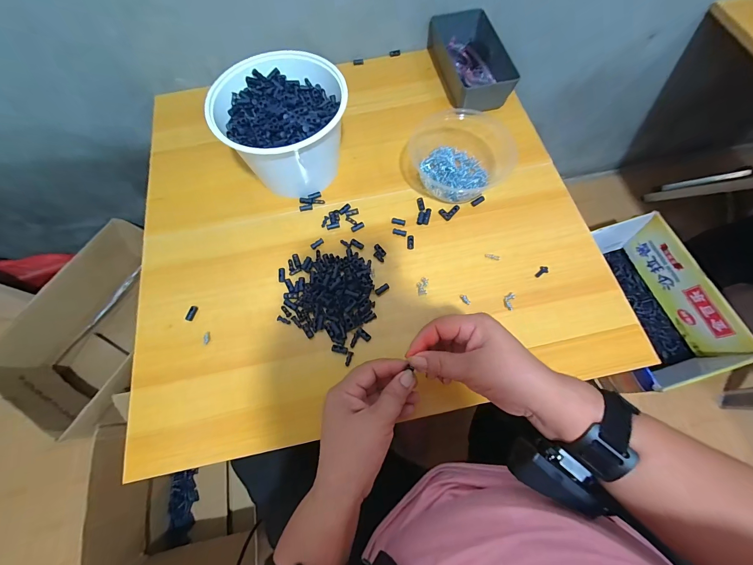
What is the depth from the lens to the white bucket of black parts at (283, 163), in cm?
43.8
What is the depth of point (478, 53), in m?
0.501
